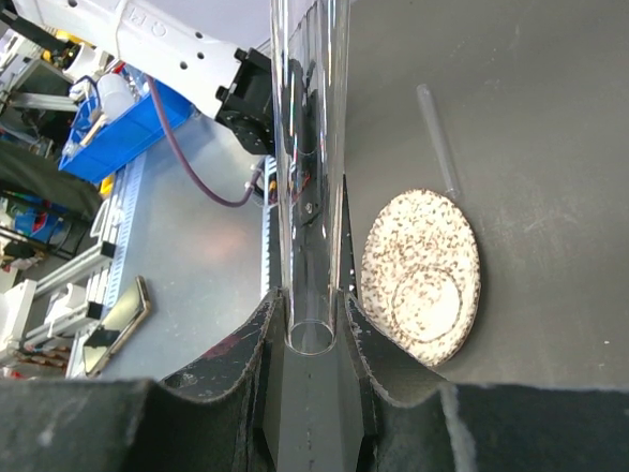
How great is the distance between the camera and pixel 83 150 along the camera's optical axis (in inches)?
34.51

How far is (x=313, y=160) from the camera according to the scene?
10.0 cm

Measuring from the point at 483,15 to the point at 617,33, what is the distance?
0.144 m

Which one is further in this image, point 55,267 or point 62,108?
point 55,267

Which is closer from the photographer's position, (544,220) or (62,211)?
(544,220)

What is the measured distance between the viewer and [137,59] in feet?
1.340

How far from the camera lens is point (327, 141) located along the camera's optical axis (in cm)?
9.8

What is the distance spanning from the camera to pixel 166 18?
0.402m

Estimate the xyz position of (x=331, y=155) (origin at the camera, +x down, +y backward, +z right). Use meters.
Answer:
(-0.019, -0.101, 0.004)

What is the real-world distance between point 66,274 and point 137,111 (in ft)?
1.148

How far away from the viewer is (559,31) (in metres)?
0.389

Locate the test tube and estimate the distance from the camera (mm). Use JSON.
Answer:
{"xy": [308, 143], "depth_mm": 97}

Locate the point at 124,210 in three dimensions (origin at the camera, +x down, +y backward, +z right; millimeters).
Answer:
(-50, -836, -375)

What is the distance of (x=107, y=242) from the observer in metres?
0.787

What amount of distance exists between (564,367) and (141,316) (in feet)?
1.810

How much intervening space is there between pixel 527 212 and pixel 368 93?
0.870 ft

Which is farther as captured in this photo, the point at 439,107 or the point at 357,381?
the point at 439,107

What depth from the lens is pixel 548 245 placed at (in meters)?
0.324
